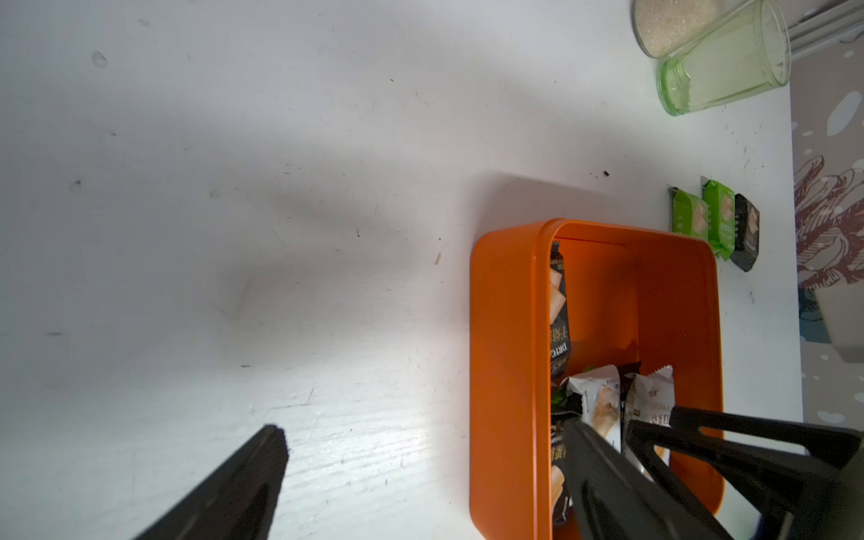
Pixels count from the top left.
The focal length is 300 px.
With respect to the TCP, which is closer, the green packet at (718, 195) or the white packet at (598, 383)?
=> white packet
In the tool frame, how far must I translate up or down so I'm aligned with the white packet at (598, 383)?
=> down 6.6 cm
